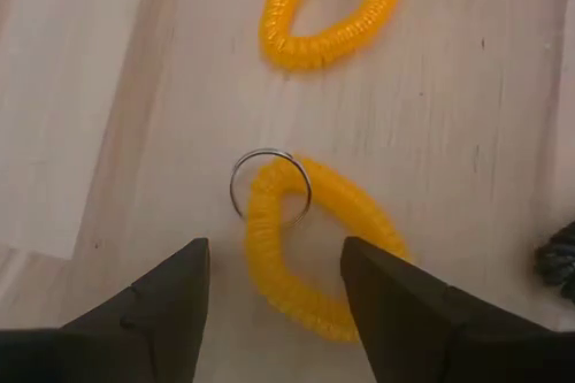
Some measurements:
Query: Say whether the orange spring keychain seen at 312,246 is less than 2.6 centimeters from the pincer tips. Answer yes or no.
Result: yes
